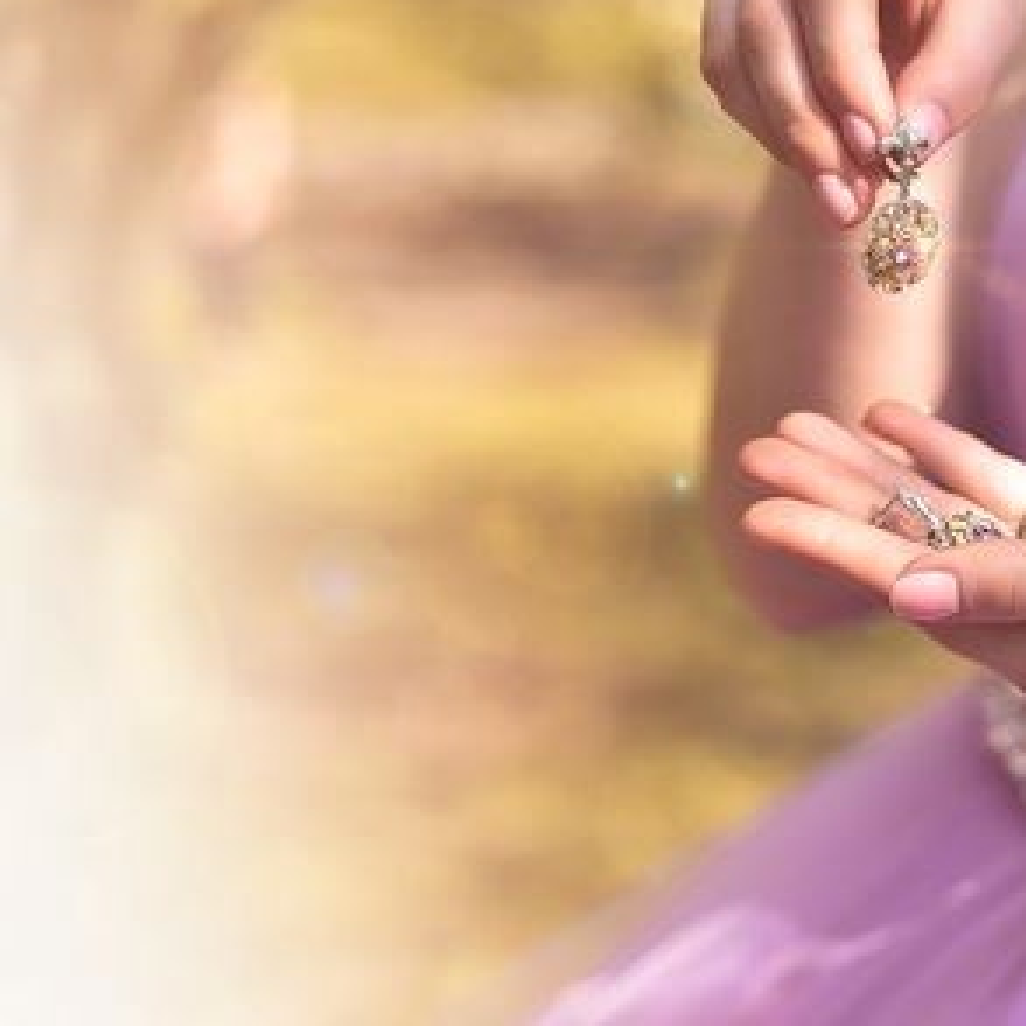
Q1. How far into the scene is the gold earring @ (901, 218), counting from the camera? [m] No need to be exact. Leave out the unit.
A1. 0.83

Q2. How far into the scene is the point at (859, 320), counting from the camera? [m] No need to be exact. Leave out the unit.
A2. 1.06

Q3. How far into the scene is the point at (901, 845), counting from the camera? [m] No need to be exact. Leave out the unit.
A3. 1.09

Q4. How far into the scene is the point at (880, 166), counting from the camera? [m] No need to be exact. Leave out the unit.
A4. 0.83

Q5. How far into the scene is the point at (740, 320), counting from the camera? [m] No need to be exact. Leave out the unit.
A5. 1.08

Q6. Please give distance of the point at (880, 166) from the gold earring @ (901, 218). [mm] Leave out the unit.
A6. 14

